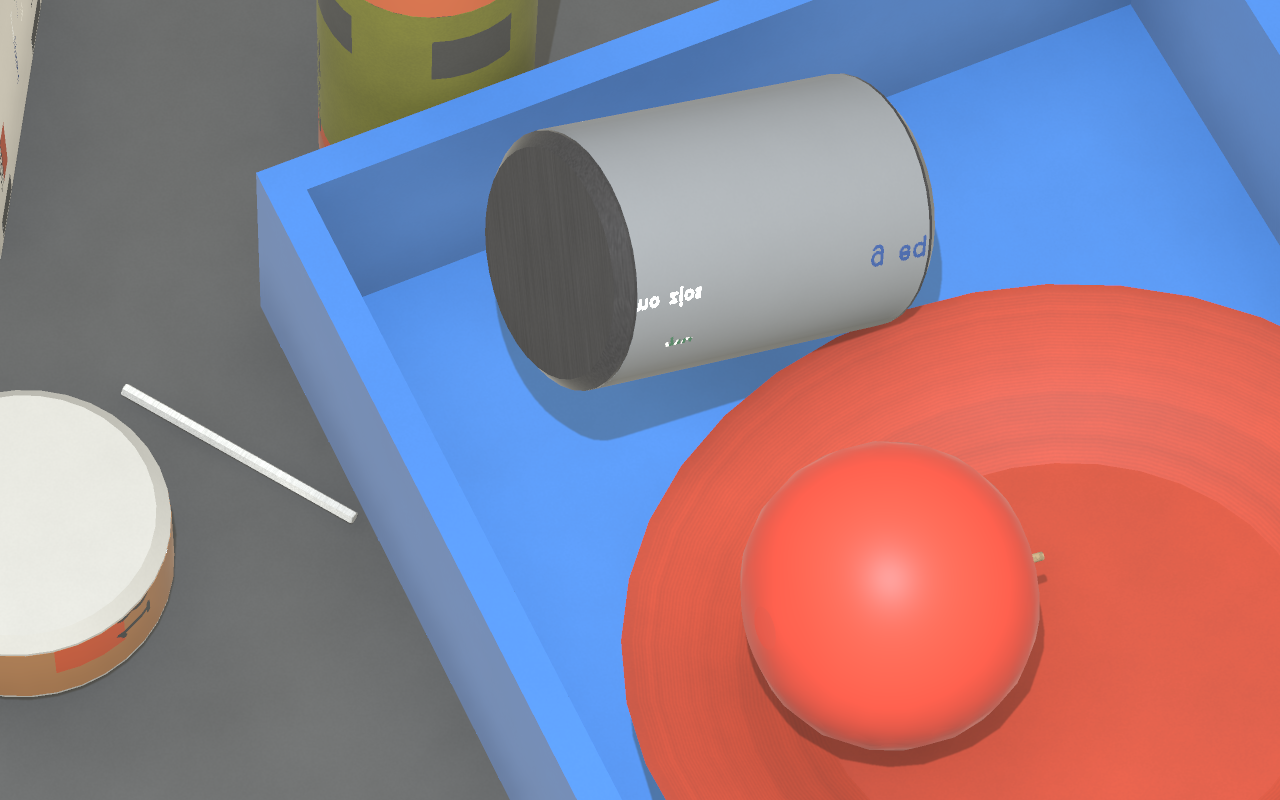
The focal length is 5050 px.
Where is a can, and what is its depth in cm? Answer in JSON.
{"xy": [708, 229], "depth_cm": 139.1}
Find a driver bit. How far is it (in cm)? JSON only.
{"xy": [239, 453], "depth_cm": 147.4}
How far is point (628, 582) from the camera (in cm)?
141.3
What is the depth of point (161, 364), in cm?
149.1
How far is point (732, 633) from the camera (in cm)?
141.2
